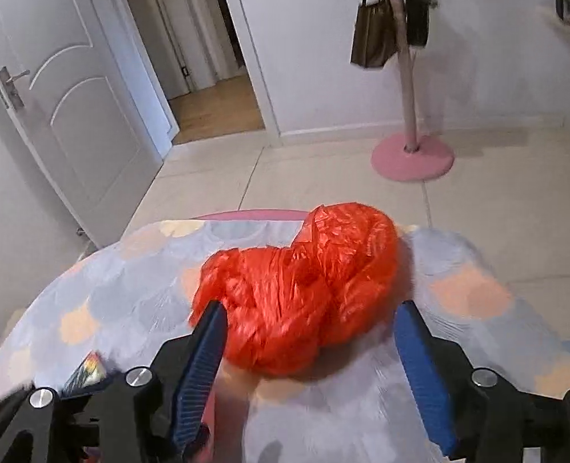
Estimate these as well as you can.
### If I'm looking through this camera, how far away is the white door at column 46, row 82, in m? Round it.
1.2 metres

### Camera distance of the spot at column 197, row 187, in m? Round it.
1.8 metres

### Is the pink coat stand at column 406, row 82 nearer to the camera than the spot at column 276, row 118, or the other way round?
The pink coat stand at column 406, row 82

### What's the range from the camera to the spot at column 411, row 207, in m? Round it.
1.3 metres

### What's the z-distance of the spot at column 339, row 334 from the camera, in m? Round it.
0.2 metres

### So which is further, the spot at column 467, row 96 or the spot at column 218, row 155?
The spot at column 218, row 155

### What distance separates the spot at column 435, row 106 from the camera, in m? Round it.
1.5 metres

